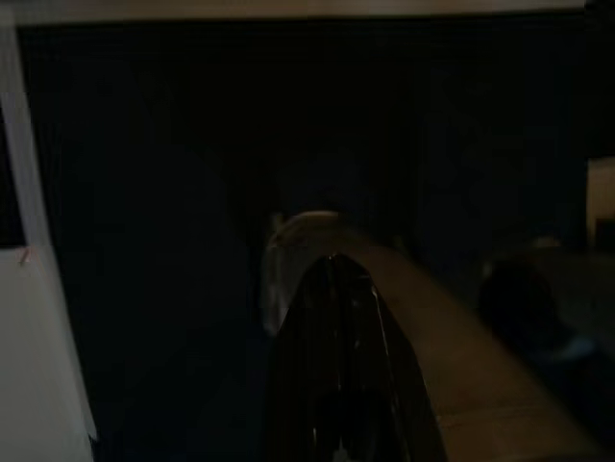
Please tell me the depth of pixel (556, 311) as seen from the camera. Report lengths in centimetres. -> 33.5
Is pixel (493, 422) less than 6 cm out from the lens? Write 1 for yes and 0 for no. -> 0
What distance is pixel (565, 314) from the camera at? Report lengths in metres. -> 0.335
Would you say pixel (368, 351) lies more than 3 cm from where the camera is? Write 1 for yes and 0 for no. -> 1
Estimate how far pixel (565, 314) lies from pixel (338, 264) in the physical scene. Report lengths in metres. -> 0.327
